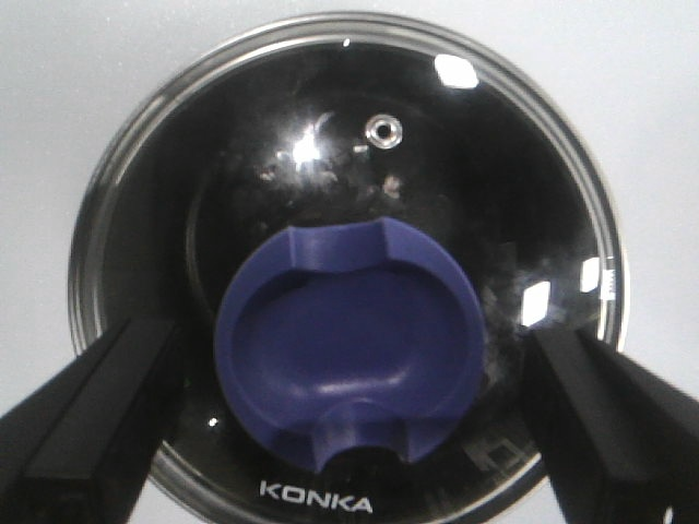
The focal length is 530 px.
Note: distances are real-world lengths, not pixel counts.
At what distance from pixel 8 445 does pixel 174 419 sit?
0.112 ft

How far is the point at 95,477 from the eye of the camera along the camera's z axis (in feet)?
0.224

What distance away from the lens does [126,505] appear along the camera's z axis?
0.266ft

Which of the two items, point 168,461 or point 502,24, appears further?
point 502,24

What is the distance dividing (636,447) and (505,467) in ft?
0.343

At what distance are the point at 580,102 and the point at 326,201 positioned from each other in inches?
6.03

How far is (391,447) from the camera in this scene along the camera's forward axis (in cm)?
12.1

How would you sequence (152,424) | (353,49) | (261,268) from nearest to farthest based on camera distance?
(152,424)
(261,268)
(353,49)

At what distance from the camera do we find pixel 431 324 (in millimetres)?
120

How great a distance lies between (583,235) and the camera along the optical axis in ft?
0.530

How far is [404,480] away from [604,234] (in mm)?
97

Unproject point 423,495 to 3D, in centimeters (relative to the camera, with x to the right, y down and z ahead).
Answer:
(2.3, 8.1, 16.9)

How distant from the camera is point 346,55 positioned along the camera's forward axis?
15.5 cm

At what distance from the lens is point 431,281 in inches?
4.64

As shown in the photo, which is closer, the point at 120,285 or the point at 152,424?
the point at 152,424

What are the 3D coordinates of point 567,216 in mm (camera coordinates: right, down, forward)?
(65, -6, 161)

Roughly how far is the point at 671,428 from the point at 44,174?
0.263m

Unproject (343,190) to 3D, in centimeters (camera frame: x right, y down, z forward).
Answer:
(-0.2, -1.4, 15.6)

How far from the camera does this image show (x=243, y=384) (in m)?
0.119

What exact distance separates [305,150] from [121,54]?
0.139 m

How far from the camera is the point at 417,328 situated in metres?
0.121

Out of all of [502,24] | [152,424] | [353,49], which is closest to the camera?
[152,424]
